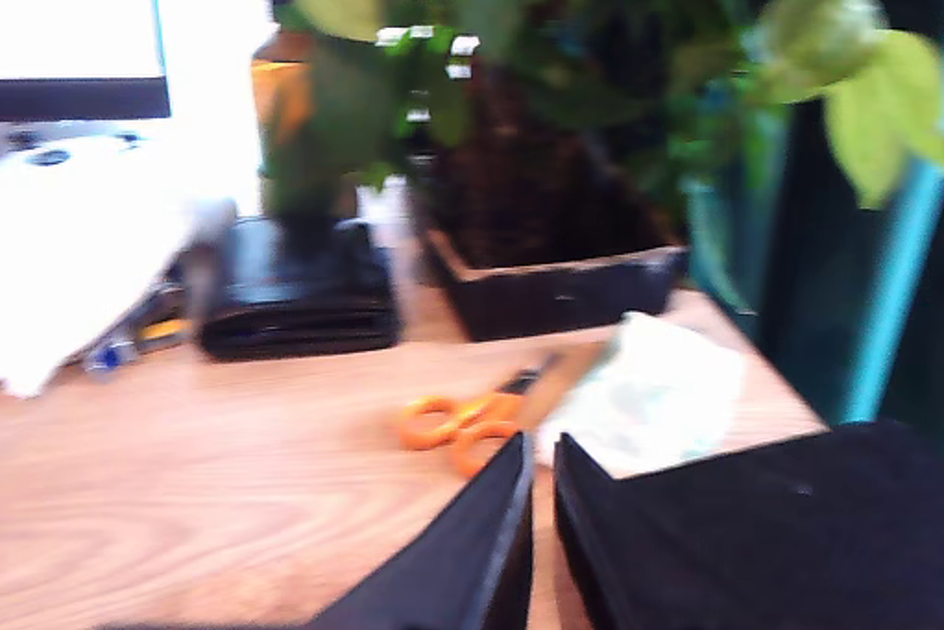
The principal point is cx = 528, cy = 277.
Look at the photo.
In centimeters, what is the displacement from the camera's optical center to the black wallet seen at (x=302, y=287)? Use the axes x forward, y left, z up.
41.7, 11.2, -0.5
